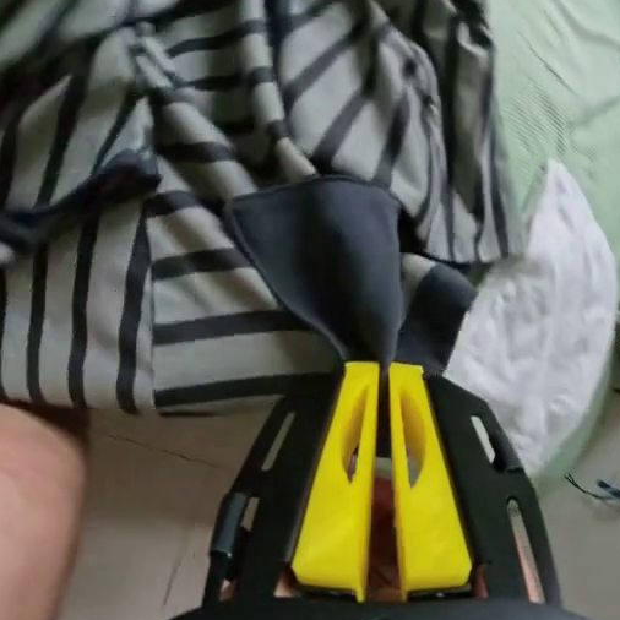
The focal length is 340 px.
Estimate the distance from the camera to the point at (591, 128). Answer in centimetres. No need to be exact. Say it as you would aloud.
forty-two centimetres
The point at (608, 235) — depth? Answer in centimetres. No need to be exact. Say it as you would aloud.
forty-seven centimetres
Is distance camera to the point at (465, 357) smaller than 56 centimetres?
yep
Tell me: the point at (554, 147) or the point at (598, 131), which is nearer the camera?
the point at (554, 147)
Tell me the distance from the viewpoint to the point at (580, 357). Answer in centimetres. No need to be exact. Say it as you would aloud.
forty centimetres
